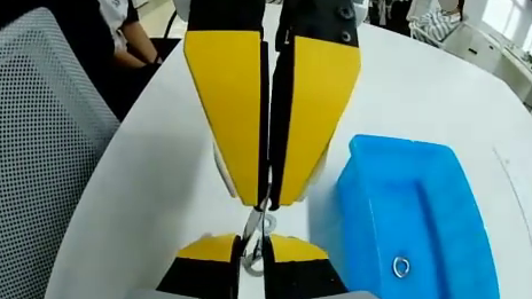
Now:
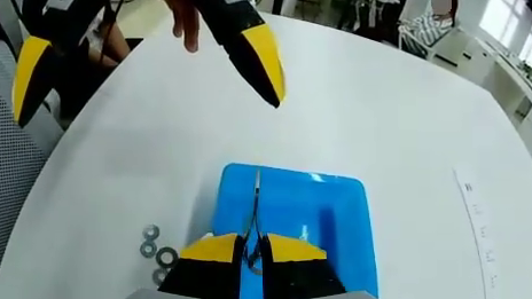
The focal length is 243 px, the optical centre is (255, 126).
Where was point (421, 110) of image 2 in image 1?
[457, 96]
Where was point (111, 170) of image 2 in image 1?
[197, 158]
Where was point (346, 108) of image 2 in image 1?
[403, 93]
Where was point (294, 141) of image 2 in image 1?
[372, 122]
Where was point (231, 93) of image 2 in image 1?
hidden
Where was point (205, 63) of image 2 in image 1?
hidden
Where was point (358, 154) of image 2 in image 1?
[424, 133]
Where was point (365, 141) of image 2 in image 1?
[425, 122]
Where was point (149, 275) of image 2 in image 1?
hidden
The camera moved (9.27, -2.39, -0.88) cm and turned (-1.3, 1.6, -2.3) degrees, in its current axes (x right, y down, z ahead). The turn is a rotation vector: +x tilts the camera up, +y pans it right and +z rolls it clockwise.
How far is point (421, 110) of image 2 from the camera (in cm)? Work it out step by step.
Match in image 1: (457, 96)
Lens distortion: too large to triangulate
Depth ≈ 40.1 cm
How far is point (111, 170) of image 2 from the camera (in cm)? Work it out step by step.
Match in image 1: (197, 158)
Lens distortion: too large to triangulate
Depth ≈ 22.2 cm
